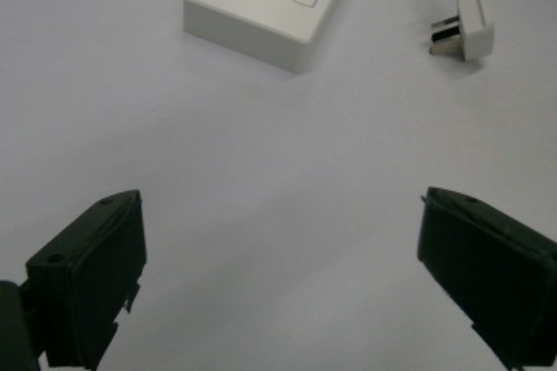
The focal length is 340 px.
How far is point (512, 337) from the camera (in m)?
0.068
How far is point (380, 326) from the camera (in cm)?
15.0
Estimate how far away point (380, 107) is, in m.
0.214
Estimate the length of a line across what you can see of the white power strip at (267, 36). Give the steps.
Actual span ≈ 7.8 cm
Edge pixels: (199, 36), (318, 36)
Apparent span = 318 − 199 = 119 px
